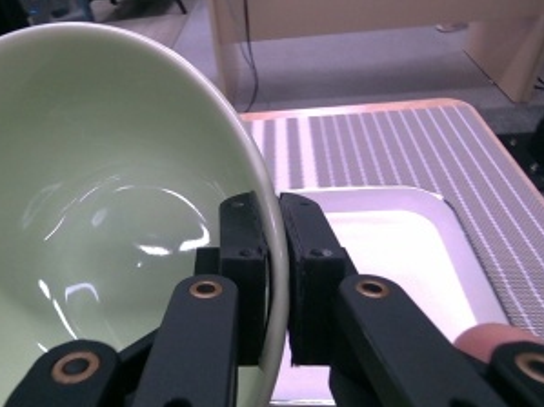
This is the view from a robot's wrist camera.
> What's the straight distance from the white tray @ [395, 249] over to the striped mat @ [432, 149] (cm)?
~12.5cm
> What's the straight distance from point [344, 40] over to the green bowl @ [59, 222] (cm)?
~229.8cm
> What's the straight distance from point [468, 15] over to point [519, 204] (cm)?
~142.7cm
> What's the straight distance from point [464, 297] over to point [486, 13] (cm)?
~154.4cm
> What's the straight distance from point [126, 271] over to point [390, 57] (cm)?
~210.5cm
> Camera distance of the green bowl @ [59, 222] (cm)?
~15.5cm
